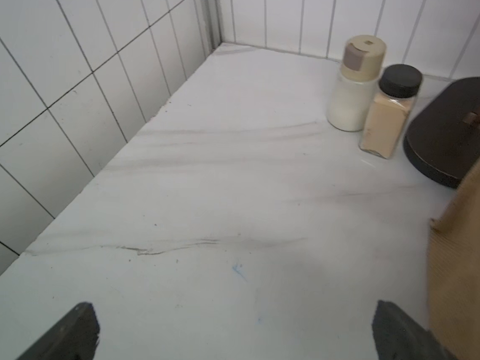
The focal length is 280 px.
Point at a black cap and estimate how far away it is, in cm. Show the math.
Position in the image: (400, 81)
Edge pixels: (393, 97), (407, 64)
Apparent span = sqrt((407 - 393)^2 + (97 - 64)^2) = 36 px
True span: about 4.1 cm
Distance from the camera = focal length * true span / apparent span = 280 * 4.1 / 36 = 31.9 cm
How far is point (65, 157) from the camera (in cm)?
41.8
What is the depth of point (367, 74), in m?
0.342
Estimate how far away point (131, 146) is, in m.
0.426
